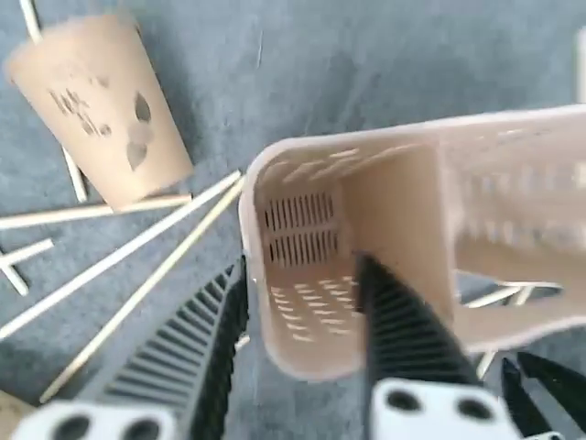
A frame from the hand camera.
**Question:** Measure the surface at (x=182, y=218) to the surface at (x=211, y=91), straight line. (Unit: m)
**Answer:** 0.087

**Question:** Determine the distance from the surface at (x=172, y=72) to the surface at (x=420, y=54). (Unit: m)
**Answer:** 0.165

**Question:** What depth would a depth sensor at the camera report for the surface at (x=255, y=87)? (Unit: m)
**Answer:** 0.279

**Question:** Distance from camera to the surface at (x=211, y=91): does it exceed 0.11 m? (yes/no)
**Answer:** yes

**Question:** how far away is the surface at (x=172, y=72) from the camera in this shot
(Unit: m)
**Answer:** 0.273

